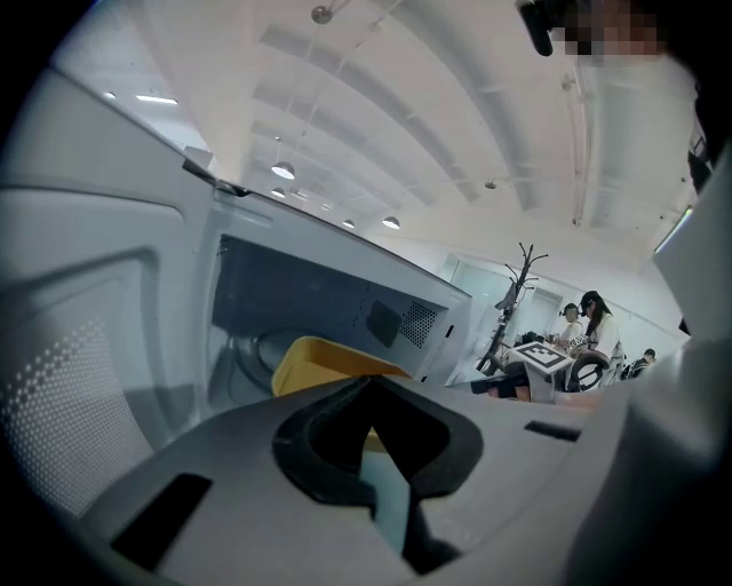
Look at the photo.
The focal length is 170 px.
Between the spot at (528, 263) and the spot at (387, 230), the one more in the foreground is the spot at (528, 263).
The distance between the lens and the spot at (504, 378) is 0.16m.
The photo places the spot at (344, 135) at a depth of 3.21m.
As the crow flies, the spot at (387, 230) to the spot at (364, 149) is 3.01m.
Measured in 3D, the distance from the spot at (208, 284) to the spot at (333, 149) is 5.26m.
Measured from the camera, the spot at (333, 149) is 3.68m away.
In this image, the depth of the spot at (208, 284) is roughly 0.10m.
